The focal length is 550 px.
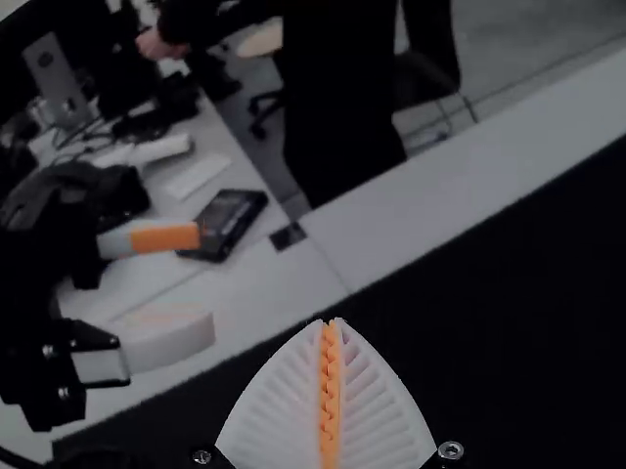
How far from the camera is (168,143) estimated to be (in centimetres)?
105.5

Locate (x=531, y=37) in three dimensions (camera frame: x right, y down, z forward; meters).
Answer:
(1.191, -1.168, 2.620)

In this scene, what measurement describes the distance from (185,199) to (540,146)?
0.59 meters

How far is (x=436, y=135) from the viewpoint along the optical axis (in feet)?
6.47

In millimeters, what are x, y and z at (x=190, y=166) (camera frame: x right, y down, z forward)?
(-250, -150, 1009)

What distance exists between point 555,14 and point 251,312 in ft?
9.99

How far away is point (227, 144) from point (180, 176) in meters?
0.11

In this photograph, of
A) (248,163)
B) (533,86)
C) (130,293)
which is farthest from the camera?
(533,86)

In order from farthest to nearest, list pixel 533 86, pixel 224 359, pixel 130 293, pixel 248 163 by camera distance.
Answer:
pixel 533 86
pixel 248 163
pixel 130 293
pixel 224 359

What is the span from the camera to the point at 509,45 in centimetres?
261.1

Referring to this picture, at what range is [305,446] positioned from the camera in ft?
0.36

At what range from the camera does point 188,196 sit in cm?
92.4

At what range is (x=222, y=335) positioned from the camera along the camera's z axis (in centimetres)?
64.8

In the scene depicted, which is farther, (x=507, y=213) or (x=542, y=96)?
(x=542, y=96)

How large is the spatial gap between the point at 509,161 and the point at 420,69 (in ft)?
2.96

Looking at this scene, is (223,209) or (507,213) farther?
(223,209)

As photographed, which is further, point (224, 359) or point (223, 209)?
point (223, 209)

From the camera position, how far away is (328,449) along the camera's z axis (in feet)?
0.35

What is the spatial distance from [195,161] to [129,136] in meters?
0.30

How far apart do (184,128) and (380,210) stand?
0.62 metres

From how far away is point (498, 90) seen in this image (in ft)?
7.55

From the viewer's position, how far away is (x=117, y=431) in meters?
0.57

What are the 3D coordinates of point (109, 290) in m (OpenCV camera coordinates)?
(-0.338, 0.074, 0.807)
